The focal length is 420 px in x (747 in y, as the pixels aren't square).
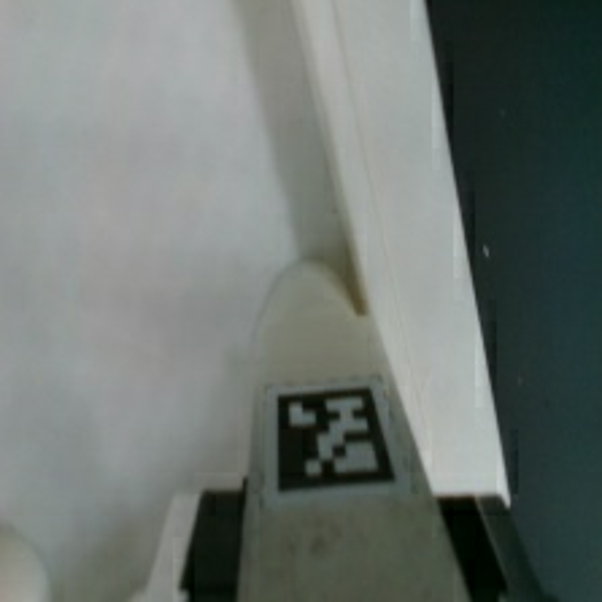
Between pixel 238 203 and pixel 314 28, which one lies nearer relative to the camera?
pixel 314 28

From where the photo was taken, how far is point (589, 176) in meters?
0.146

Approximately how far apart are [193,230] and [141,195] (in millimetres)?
16

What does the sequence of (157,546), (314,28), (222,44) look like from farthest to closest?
(157,546) > (222,44) > (314,28)

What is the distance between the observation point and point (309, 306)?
0.112 meters

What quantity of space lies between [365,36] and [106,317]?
9.1cm

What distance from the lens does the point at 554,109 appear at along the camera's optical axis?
141mm

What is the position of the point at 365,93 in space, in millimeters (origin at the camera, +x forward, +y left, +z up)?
(107, -16, 29)

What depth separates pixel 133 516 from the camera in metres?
0.146

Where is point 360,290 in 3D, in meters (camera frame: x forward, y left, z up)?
(0.117, -0.016, 0.002)

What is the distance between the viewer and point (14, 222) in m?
0.126

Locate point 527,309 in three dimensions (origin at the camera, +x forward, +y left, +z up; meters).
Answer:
(0.152, -0.081, -0.002)

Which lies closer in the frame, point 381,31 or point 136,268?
point 381,31

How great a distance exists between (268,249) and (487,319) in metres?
0.079

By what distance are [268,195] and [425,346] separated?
53mm

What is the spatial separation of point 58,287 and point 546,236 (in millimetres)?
160

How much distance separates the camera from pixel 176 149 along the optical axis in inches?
5.02

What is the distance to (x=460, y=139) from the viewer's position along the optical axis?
0.456 feet

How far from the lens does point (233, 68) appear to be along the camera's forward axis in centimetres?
12.5

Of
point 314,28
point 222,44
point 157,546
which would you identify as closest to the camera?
point 314,28

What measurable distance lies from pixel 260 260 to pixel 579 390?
0.123 metres

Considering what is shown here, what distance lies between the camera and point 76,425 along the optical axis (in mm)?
139

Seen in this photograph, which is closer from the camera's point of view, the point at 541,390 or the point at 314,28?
the point at 314,28
